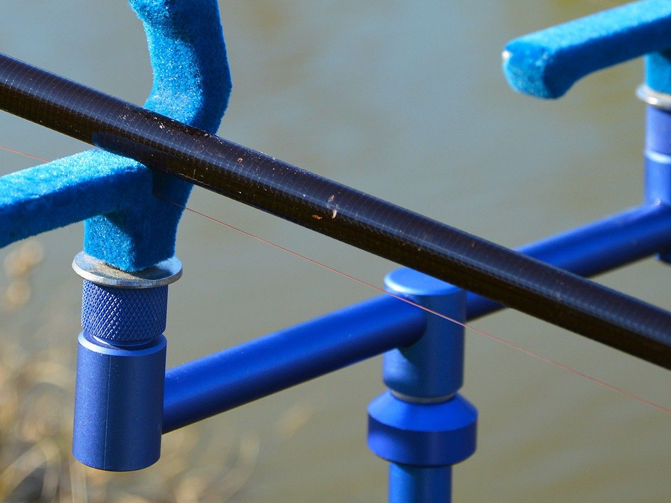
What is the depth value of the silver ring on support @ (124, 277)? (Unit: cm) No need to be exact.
42 centimeters.
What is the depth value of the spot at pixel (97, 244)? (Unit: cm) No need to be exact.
42 centimeters.
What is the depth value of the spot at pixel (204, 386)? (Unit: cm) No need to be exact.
44 centimeters.
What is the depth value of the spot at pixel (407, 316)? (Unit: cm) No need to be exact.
47 centimeters.
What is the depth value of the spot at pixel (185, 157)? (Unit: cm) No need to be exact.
40 centimeters.
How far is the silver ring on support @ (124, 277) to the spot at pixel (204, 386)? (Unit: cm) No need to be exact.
3 centimeters.
